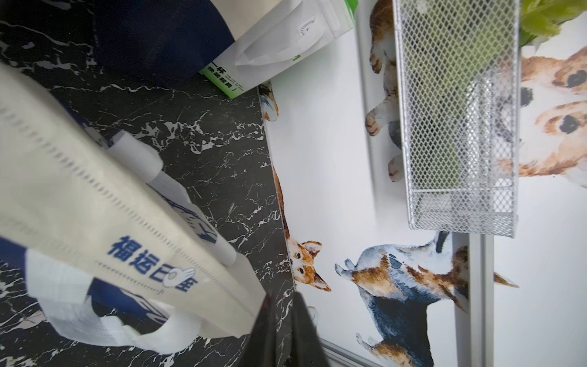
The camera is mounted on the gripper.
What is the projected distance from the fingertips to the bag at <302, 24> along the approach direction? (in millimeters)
approx. 274 mm

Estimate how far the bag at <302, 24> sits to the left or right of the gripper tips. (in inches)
0.8 in to the right

